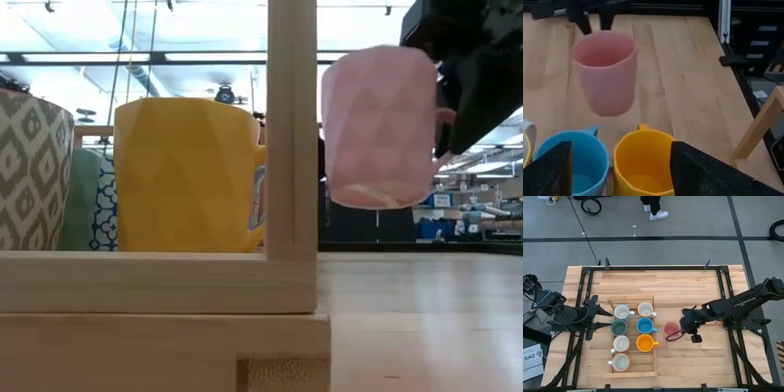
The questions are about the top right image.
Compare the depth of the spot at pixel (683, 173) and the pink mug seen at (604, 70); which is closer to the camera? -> the spot at pixel (683, 173)
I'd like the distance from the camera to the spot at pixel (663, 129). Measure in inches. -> 20.5 inches
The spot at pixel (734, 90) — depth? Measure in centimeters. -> 62.3 centimeters
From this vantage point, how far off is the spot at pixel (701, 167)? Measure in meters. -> 0.086 meters
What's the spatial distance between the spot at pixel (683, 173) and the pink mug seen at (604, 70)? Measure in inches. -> 12.2 inches
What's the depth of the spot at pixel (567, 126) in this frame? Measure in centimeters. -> 49.0 centimeters
